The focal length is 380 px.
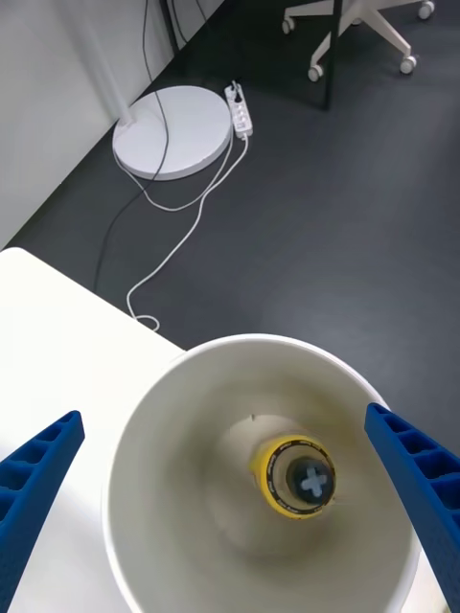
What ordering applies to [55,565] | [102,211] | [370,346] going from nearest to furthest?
1. [55,565]
2. [370,346]
3. [102,211]

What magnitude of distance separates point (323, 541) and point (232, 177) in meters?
1.440

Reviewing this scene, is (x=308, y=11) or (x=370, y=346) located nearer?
(x=370, y=346)

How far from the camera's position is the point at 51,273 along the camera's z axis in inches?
24.48

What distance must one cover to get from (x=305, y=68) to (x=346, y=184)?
77.2 centimetres

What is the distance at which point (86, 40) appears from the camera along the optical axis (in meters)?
1.450

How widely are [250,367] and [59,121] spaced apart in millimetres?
1626

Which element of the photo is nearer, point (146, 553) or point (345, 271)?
point (146, 553)

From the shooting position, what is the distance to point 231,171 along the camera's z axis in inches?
62.73

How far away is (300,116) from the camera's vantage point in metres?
1.684

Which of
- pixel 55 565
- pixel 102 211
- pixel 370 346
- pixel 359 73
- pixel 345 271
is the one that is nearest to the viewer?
pixel 55 565

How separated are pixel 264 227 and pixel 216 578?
4.158 ft

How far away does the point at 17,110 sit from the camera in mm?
1374

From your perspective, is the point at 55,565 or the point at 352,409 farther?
the point at 55,565

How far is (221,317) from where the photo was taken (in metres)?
1.307

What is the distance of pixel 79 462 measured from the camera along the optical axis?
0.491m

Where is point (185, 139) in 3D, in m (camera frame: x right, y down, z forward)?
(-0.180, -0.755, 1.660)

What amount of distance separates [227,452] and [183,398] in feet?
0.570

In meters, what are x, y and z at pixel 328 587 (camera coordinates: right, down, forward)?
(0.076, 0.207, 0.277)

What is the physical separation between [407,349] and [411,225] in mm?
480

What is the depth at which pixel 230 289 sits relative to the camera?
4.428ft

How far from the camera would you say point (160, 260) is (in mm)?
1446

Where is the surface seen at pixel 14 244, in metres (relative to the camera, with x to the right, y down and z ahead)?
(-0.889, -0.274, 1.573)
